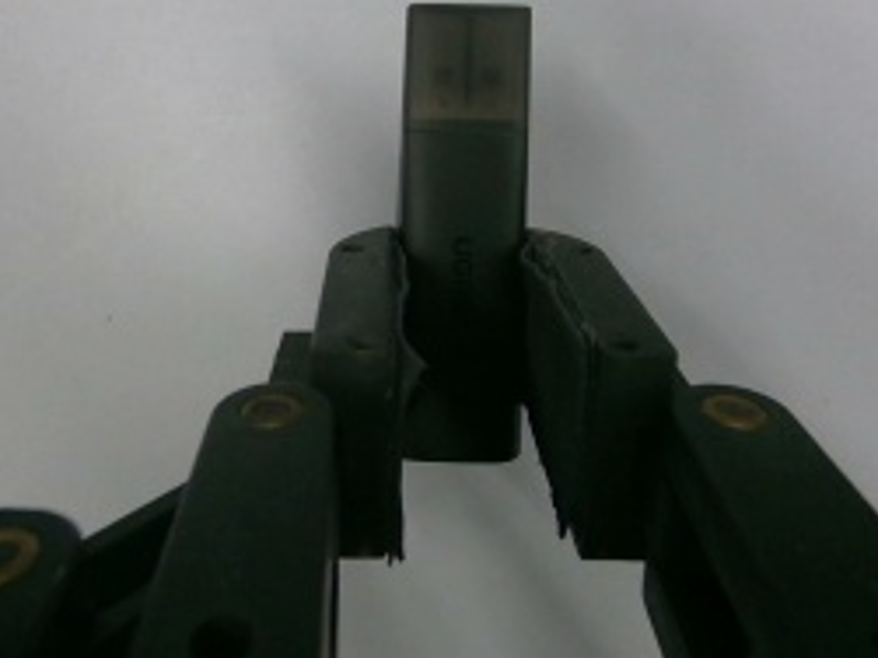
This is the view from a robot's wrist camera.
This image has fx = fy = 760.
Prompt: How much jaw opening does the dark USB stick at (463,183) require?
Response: Probably around 1.4 centimetres.

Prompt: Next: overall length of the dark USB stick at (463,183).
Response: Maybe 5.3 centimetres.

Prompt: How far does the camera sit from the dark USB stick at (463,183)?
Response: The dark USB stick at (463,183) sits about 8.6 centimetres away.

